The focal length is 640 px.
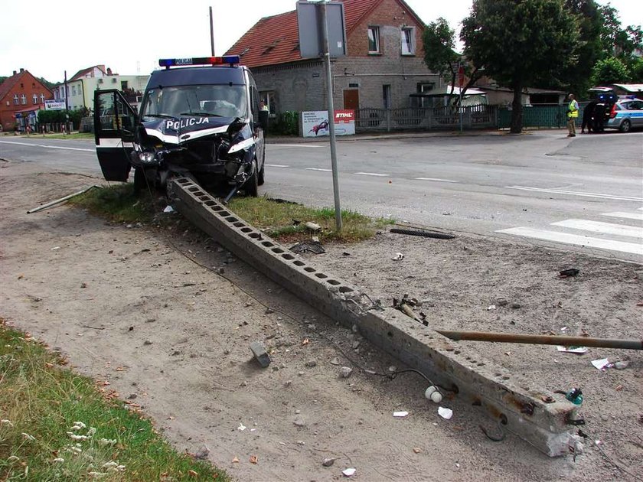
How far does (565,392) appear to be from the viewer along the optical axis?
410cm

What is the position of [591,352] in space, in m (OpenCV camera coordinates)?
(1.99, 0.82, 4.68)

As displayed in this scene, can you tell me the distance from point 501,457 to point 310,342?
199 centimetres

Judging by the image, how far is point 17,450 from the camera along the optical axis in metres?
3.09

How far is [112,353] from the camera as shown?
505 centimetres

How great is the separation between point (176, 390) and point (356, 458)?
4.99ft

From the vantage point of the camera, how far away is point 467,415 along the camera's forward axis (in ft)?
12.7

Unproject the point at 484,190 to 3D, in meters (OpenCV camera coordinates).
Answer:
(3.31, -1.02, 12.95)

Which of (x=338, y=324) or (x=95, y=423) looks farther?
(x=338, y=324)

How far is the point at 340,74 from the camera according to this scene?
129 feet

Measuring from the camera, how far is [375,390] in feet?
14.1

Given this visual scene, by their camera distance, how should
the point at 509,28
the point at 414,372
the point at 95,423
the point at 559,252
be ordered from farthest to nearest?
the point at 509,28, the point at 559,252, the point at 414,372, the point at 95,423

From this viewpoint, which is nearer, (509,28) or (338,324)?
(338,324)

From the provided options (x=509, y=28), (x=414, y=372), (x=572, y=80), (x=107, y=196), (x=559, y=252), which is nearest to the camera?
(x=414, y=372)

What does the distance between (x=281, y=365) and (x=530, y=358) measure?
1823 millimetres

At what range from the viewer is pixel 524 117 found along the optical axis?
4084 centimetres

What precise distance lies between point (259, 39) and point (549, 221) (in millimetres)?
39862

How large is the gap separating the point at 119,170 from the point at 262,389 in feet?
25.8

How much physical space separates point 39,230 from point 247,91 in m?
4.17

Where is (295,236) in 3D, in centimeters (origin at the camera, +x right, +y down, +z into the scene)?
(-33, -5, 825)

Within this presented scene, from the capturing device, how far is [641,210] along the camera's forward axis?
33.6 feet

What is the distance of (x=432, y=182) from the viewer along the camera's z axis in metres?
14.5

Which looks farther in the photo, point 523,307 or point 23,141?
point 23,141
